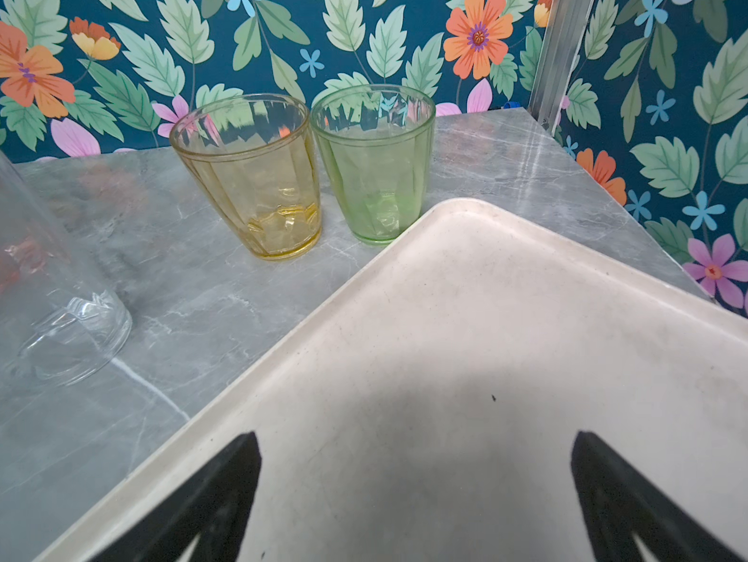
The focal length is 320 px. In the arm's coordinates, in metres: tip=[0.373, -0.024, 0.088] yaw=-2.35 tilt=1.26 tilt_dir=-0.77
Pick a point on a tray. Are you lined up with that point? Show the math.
Tray: pixel (495, 340)
Going straight down, the gripper lands at: (415, 509)
Gap right in the picture ≈ 0.052 m
Gap up in the picture ≈ 0.082 m
Picture right, in the arm's axes = (cos(yaw), sin(yaw)) = (cos(-2.35), sin(-2.35)) = (-0.703, -0.711)
Picture up, in the arm's axes = (-sin(yaw), cos(yaw)) = (0.711, -0.703)
Move = gap right × picture right + gap up × picture up = 0.052 × (-0.703, -0.711) + 0.082 × (0.711, -0.703) = (0.022, -0.095) m
Target = tip + move = (0.373, -0.024) + (0.022, -0.095) = (0.395, -0.119) m
Distance to move = √(0.022² + (-0.095)²) = 0.098 m
Lined up (within 0.02 m)? 0.098 ≥ 0.02, so no
